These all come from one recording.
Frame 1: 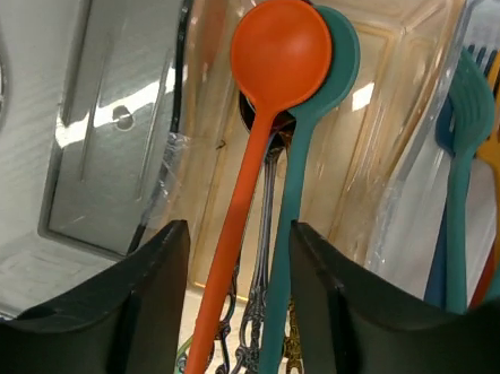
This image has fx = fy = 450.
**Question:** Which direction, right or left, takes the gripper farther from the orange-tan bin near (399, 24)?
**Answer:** Left.

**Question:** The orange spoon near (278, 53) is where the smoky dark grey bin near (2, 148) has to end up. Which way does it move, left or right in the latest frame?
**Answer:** Right.

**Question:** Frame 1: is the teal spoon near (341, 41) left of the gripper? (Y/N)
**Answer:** N.

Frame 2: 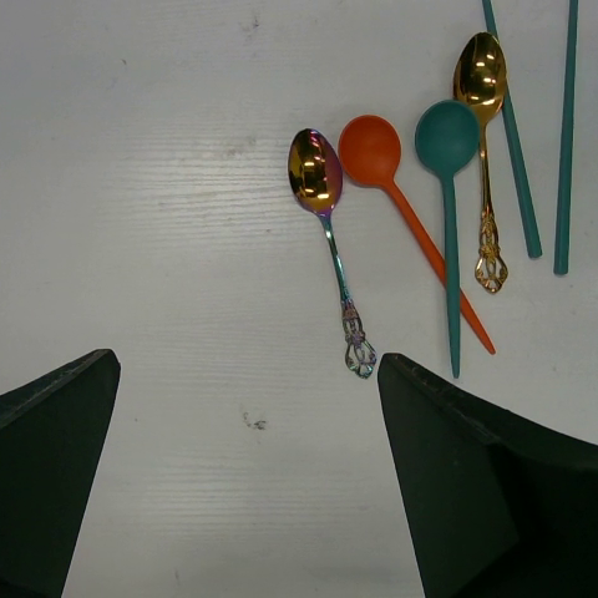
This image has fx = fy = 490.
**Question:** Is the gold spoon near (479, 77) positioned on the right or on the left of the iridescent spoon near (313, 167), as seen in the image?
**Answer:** Right.

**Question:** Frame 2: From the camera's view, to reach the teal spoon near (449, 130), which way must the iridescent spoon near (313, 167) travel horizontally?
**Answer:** Right.

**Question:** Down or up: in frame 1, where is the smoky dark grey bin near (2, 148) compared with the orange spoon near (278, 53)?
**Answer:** Down.

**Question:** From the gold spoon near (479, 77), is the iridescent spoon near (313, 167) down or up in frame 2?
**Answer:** Down.

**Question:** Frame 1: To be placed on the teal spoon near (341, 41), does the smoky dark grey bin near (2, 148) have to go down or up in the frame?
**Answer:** Up.

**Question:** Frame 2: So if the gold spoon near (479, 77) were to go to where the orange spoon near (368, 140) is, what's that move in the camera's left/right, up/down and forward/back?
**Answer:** Left 6.9 cm, down 3.8 cm, forward 0.6 cm.

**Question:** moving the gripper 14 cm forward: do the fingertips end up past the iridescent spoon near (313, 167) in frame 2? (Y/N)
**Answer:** N.

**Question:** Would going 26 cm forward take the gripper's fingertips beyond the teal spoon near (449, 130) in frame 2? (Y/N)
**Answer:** Y.

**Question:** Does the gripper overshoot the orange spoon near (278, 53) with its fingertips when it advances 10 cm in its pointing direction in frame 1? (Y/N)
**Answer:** Y.

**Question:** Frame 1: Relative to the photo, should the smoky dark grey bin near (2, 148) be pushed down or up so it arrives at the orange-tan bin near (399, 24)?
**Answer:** Up.

